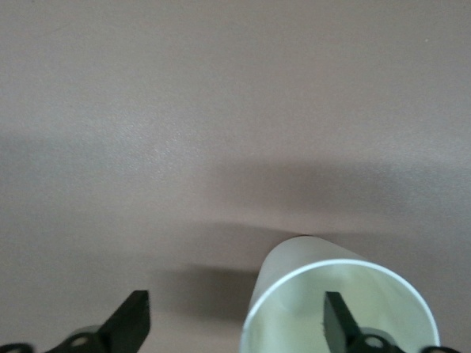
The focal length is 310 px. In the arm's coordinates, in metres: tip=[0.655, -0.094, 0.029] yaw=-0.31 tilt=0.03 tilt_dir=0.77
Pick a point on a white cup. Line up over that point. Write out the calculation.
White cup: pixel (283, 344)
Where the gripper would land: (239, 285)
Gap right in the image ≈ 0.025 m
Gap up in the image ≈ -0.022 m
Image right, in the arm's axes = (cos(yaw), sin(yaw)) = (cos(-0.31), sin(-0.31)) = (0.952, -0.305)
Image up, in the arm's axes = (-sin(yaw), cos(yaw)) = (0.305, 0.952)
Move = gap right × image right + gap up × image up = 0.025 × (0.952, -0.305) + (-0.022) × (0.305, 0.952) = (0.017, -0.029) m
Target = tip + move = (0.655, -0.094) + (0.017, -0.029) = (0.672, -0.123) m
Length of the move = √(0.017² + (-0.029)²) = 0.034 m
Lined up before moving (within 0.02 m)? 0.034 ≥ 0.02, so no
